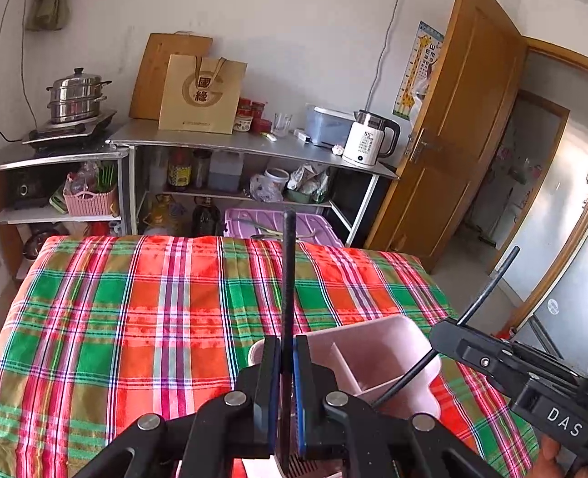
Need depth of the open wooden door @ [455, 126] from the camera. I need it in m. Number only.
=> 1.178
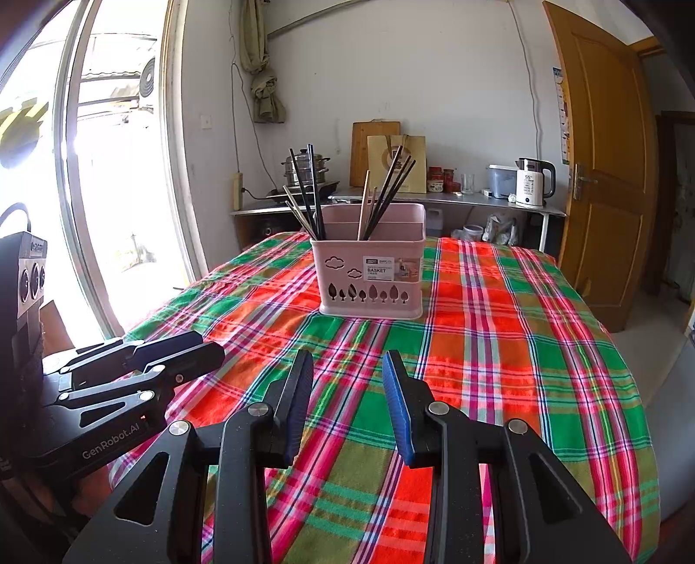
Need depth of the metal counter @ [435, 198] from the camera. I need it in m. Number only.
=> 1.177
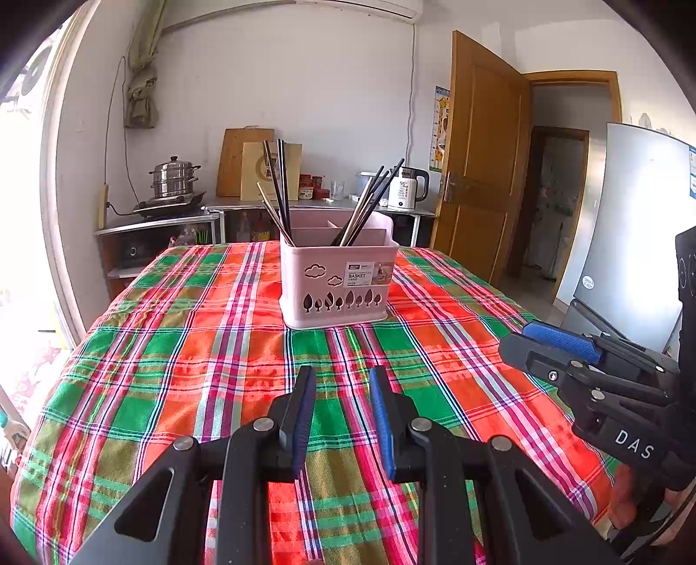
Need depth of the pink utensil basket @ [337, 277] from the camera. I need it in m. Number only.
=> 0.331
